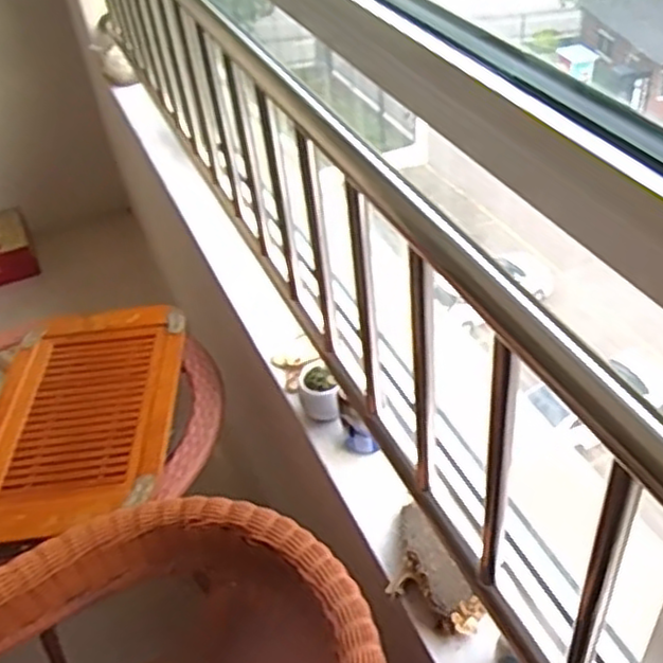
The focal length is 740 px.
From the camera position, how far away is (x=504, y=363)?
0.54 meters

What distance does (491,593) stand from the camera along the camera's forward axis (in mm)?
739

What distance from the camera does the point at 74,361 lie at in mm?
1446

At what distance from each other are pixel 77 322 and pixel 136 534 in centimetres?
60.3

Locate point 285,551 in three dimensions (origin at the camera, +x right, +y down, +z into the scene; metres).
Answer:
(-0.053, 0.274, 0.944)

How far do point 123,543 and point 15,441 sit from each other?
37.9 cm

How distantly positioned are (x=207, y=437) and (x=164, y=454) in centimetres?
9.1

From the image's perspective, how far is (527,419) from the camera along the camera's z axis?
37.20 inches

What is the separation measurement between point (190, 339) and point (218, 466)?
1071 millimetres

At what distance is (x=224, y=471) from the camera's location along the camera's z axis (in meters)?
2.43

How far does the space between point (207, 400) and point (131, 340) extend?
199 millimetres

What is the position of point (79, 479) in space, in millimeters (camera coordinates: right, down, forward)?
(-384, 229, 1222)

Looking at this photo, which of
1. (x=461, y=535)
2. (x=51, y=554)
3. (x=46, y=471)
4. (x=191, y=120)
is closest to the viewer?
(x=461, y=535)

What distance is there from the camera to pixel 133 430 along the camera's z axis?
51.05 inches

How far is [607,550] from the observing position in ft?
1.58

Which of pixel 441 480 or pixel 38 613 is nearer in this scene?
pixel 441 480

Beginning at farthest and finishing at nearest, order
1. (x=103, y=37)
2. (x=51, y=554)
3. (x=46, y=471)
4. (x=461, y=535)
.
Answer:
(x=103, y=37) → (x=46, y=471) → (x=51, y=554) → (x=461, y=535)

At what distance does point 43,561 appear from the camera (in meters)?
1.03

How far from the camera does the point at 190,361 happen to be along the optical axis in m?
1.44

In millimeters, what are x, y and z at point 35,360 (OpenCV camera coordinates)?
(-534, 51, 1444)

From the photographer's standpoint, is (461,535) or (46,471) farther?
(46,471)

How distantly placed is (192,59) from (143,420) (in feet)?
2.03

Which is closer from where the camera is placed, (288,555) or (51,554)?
(288,555)
